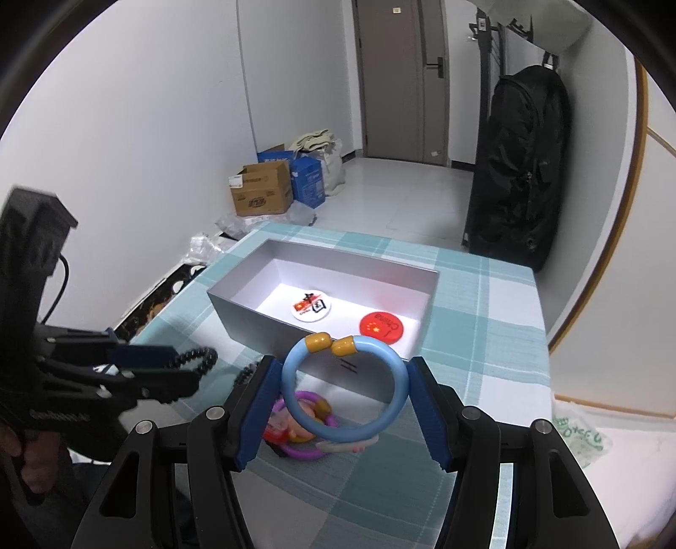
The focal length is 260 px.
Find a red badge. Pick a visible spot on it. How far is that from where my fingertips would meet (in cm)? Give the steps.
Where the fingertips would meet: pixel (346, 365), depth: about 12.9 cm
Red badge: pixel (381, 327), depth: about 23.7 cm
Forward = object depth - fingertip depth = 23.7 - 12.9 = 10.8 cm
Right of the fingertips: about 3.3 cm
Down from the fingertips: about -0.5 cm
Straight-line distance = sqrt(forward^2 + right^2 + down^2) = sqrt(10.8^2 + 3.3^2 + (-0.5)^2) = 11.3 cm
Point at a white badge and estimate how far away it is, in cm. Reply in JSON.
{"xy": [311, 306], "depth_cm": 26.5}
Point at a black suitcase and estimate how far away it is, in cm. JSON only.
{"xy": [519, 169], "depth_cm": 31.6}
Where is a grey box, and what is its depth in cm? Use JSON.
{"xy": [254, 312], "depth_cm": 18.8}
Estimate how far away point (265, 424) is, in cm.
8.7
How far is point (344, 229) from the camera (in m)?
1.259
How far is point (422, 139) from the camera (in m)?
2.017
